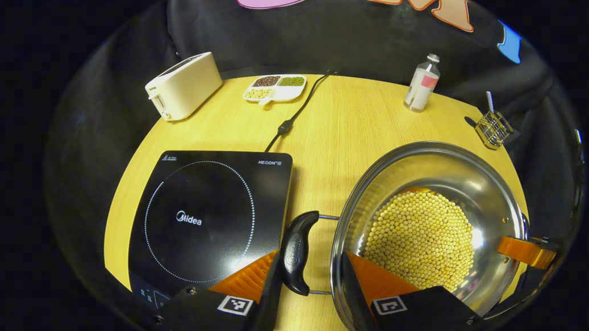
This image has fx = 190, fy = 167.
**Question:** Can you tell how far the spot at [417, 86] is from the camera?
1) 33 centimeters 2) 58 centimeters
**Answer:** 1) 33 centimeters

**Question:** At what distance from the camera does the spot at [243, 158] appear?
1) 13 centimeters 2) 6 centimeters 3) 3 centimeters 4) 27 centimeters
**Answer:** 4) 27 centimeters

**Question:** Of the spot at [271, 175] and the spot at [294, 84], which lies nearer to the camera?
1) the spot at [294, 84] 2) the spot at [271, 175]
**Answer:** 2) the spot at [271, 175]

